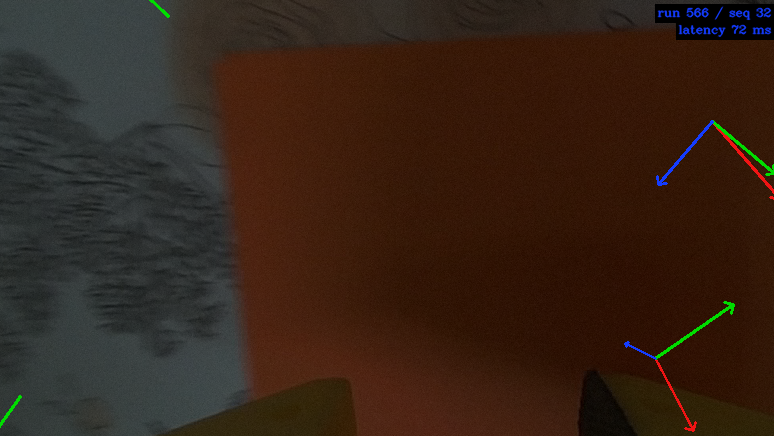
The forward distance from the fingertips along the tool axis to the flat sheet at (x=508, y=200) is 1.9cm.
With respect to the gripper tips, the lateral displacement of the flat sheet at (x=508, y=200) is 0.6cm to the right.
